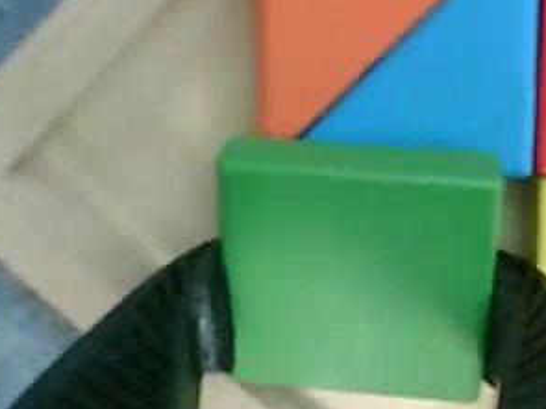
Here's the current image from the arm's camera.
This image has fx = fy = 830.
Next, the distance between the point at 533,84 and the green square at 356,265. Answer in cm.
3.3 centimeters
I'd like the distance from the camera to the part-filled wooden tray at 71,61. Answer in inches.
4.4 inches
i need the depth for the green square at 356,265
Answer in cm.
11.0 centimeters
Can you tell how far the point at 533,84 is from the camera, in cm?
10.7 centimeters
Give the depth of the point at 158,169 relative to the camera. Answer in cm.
12.2 centimeters
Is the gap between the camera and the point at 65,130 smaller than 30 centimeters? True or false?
true
